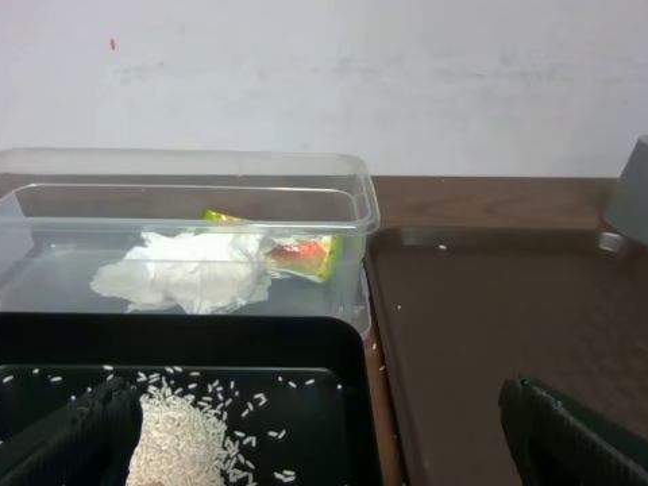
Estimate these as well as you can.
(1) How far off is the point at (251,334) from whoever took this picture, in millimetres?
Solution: 307mm
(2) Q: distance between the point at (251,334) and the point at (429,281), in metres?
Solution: 0.189m
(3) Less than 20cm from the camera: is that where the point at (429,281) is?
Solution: no
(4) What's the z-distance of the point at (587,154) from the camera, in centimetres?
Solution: 63.2cm
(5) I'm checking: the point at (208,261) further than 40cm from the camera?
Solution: no
